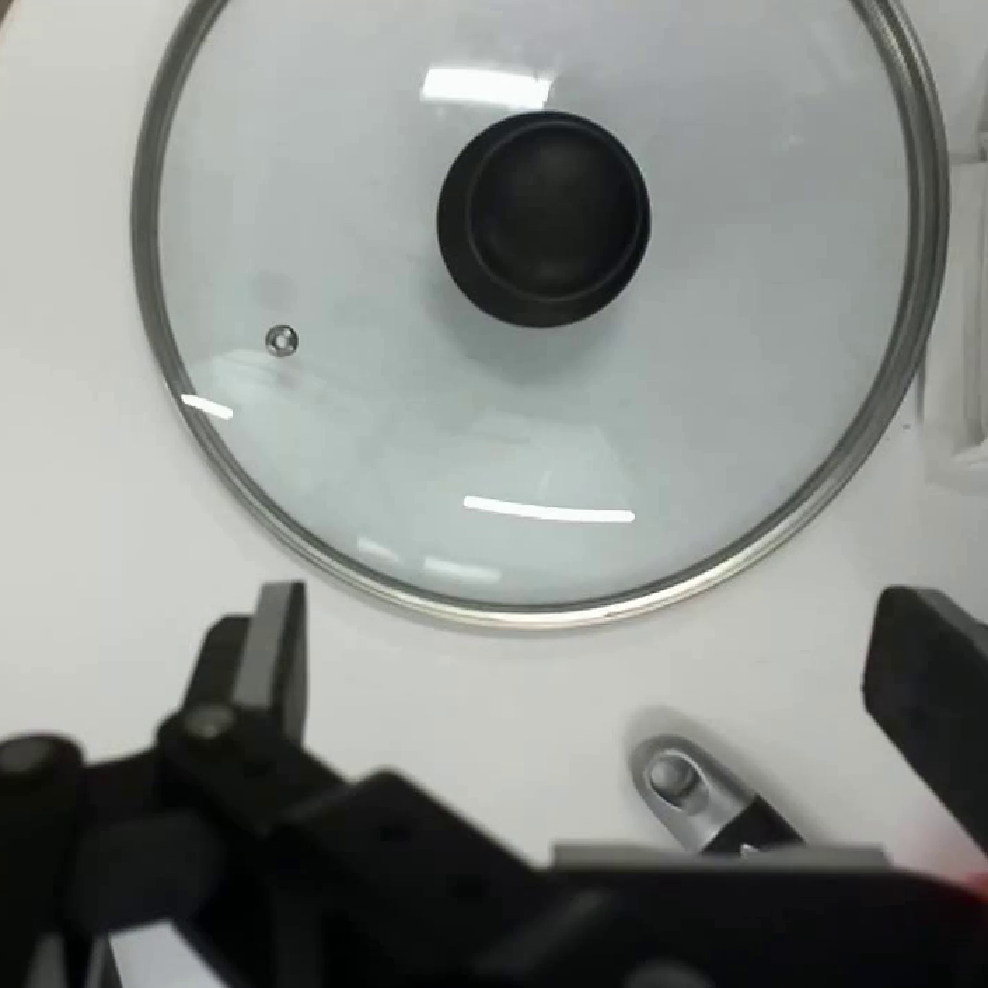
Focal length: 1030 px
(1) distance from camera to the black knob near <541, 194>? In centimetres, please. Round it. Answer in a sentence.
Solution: Seen from the camera, the black knob near <541, 194> lies at a depth of 27 centimetres.
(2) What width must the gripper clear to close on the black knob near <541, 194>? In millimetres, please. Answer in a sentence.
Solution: The black knob near <541, 194> measures 56 millimetres across.
